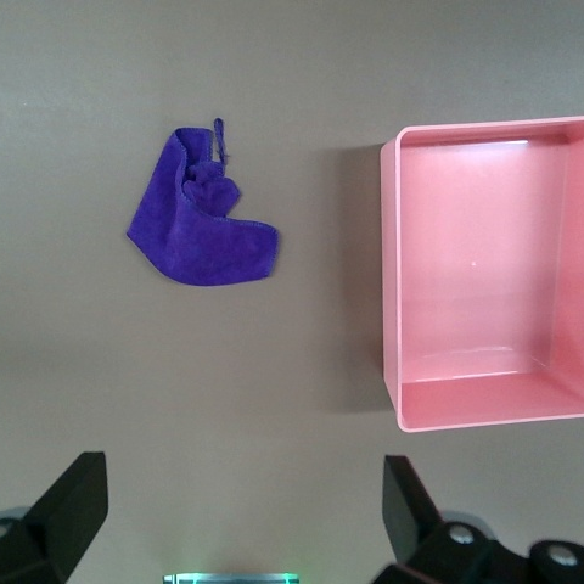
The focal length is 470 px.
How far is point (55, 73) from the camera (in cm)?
50.5
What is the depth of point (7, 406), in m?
0.60
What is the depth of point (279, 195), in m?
0.55
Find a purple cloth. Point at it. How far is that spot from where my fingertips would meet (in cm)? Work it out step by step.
Where the fingertips would meet: at (250, 465), depth: about 16.4 cm
Purple cloth: at (183, 230), depth: about 52.5 cm
Forward = object depth - fingertip depth = 52.5 - 16.4 = 36.1 cm
Right of the fingertips: about -9.9 cm
Down from the fingertips: about -13.0 cm
Distance = sqrt(forward^2 + right^2 + down^2) = sqrt(36.1^2 + (-9.9)^2 + (-13.0)^2) = 39.6 cm
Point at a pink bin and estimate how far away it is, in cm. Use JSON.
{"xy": [506, 215], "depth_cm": 56.1}
